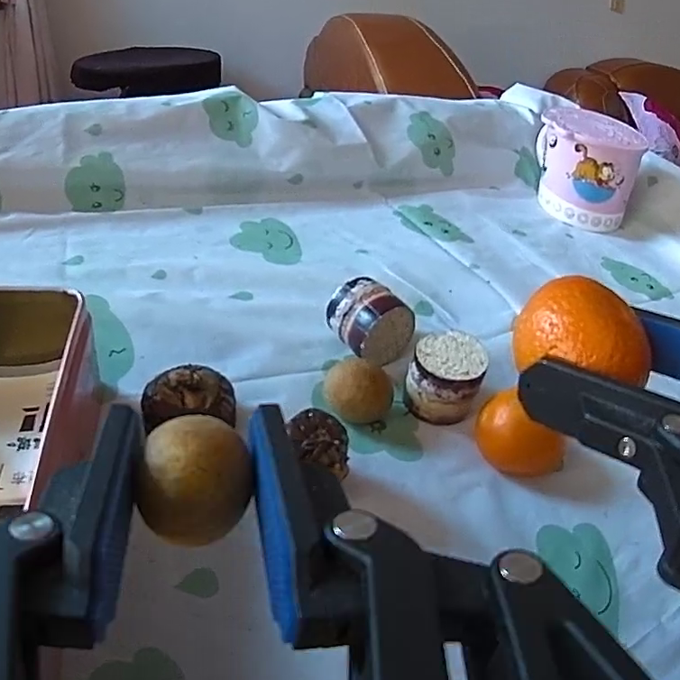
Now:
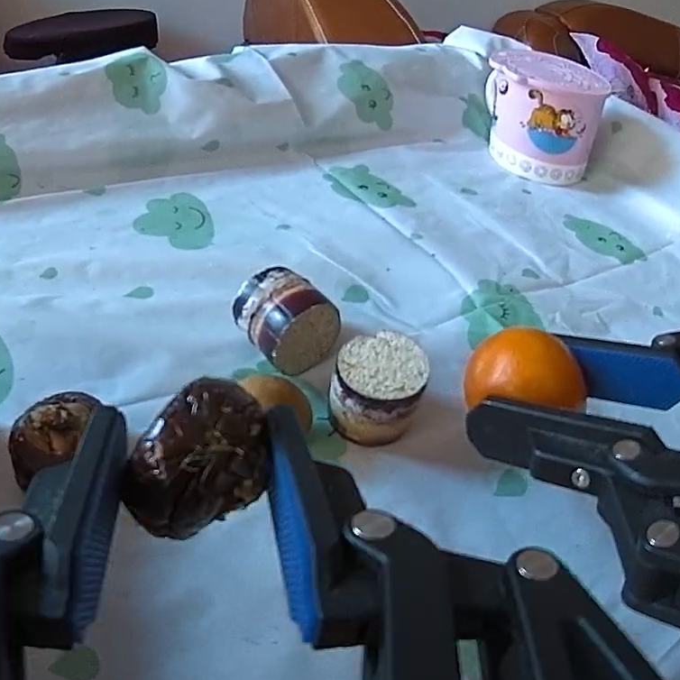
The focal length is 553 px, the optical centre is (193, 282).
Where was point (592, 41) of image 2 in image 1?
[640, 100]
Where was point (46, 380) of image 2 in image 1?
[165, 358]
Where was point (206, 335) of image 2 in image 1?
[301, 332]
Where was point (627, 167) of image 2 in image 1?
[660, 217]
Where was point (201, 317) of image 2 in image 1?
[296, 318]
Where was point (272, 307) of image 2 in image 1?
[362, 307]
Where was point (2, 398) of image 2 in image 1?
[124, 371]
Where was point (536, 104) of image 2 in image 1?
[580, 157]
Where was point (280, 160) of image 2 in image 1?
[354, 196]
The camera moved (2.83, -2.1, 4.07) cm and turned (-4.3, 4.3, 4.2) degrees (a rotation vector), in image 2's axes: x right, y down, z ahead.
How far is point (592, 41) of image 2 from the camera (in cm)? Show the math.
In image 1: (640, 100)
Lens distortion: too large to triangulate
Estimated depth ≈ 172.8 cm
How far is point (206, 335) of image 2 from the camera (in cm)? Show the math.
In image 1: (301, 332)
Lens distortion: small
With the camera's turn undone = (301, 332) rotated by (4.3, -4.3, -4.2) degrees = (260, 284)
Disparity in x = 260 - 206 = 54 px
Pixels from centre = 260 - 193 = 67 px
Depth = (focal length * move right - pixels from centre * move ahead) / disparity = (553 * 2.83 - 67 * 4.07) / 54 = (1564.99 - 272.69) / 54 = 1292.3 / 54 = 23.9 cm
